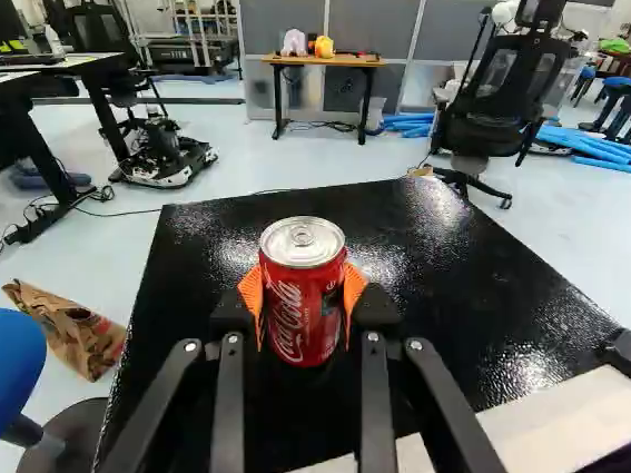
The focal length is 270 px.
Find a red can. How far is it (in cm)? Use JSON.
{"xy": [304, 254], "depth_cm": 15.9}
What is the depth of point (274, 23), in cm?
250.7
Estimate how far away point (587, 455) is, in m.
0.17
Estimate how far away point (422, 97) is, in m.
2.82
